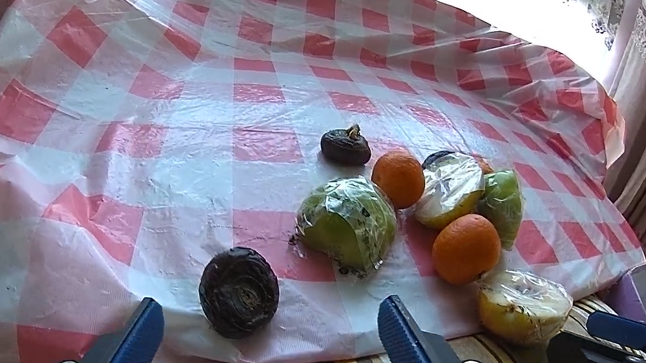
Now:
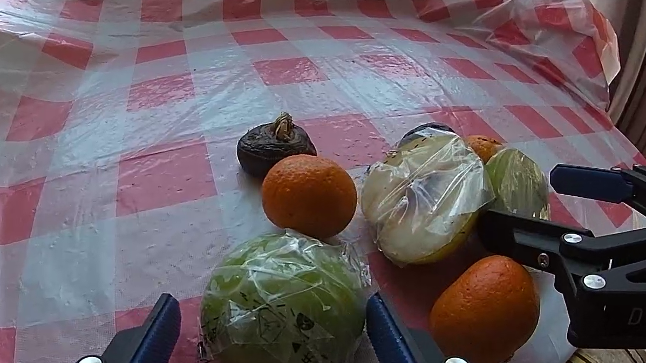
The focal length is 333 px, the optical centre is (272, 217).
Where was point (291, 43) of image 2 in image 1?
[355, 84]
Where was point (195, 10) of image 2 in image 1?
[282, 39]
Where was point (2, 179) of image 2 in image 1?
[127, 117]
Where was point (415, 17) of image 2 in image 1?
[456, 84]
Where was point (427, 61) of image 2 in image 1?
[457, 119]
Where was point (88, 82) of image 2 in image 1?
[194, 71]
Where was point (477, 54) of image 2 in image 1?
[499, 122]
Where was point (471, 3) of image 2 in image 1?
[505, 79]
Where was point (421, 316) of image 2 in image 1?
[426, 258]
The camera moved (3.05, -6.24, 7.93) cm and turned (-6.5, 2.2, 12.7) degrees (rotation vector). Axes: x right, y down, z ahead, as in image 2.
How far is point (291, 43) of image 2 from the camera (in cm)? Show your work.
Same point in image 1: (355, 84)
Lens distortion: too large to triangulate
Depth by eye ≈ 32.4 cm
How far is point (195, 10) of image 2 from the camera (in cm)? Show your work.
Same point in image 1: (282, 39)
Lens distortion: too large to triangulate
Depth by eye ≈ 37.8 cm
